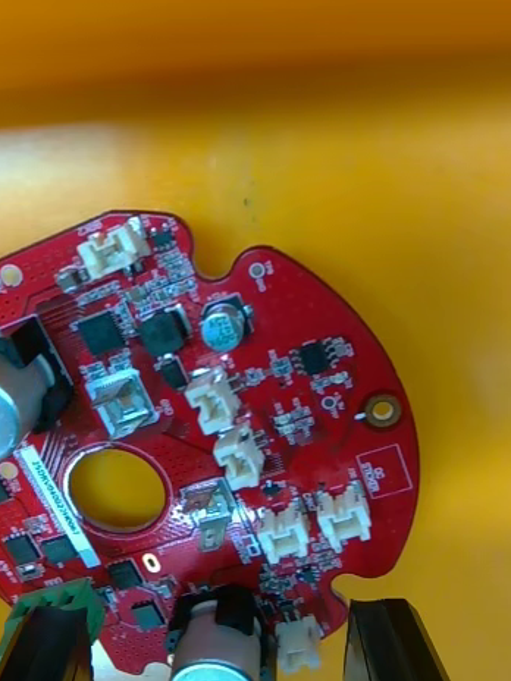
Pixel (77,578) and the round red circuit board at (168,451) are 37 millimetres apart.
The white strip label at (58,505) lies at roughly 106 millimetres from the camera.
The round red circuit board at (168,451) has a depth from the camera of 100 millimetres.
Between pixel (222,672) and pixel (457,577), the object deeper in the scene is pixel (457,577).
Seen from the camera, of pixel (339,589) and pixel (379,363) the further one is pixel (339,589).
The depth of pixel (77,578) is 112 millimetres.
The distance between the lens and pixel (306,380) is 96 millimetres.
